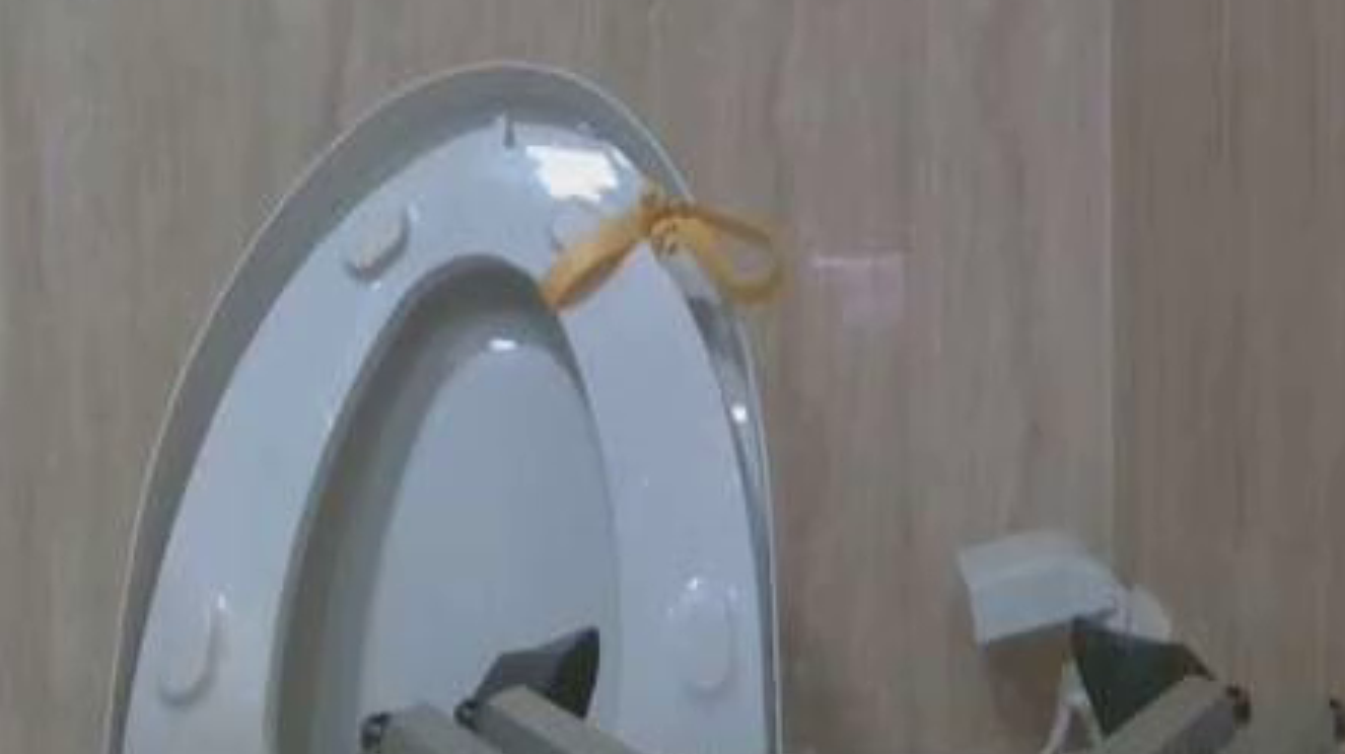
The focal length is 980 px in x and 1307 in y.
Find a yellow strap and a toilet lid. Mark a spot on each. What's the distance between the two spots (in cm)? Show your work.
Yellow strap: pixel (677, 226), depth: about 61.7 cm
Toilet lid: pixel (418, 475), depth: about 64.3 cm
Gap in the image plane: about 21.1 cm
Depth gap = 64.3 - 61.7 = 2.6 cm
Straight-line distance = sqrt(gap in the image plane^2 + depth gap^2) = sqrt(21.1^2 + 2.6^2) = 21.3 cm
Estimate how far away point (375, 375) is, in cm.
62.7
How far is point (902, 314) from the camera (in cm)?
91.2
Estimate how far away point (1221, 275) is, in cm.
66.5
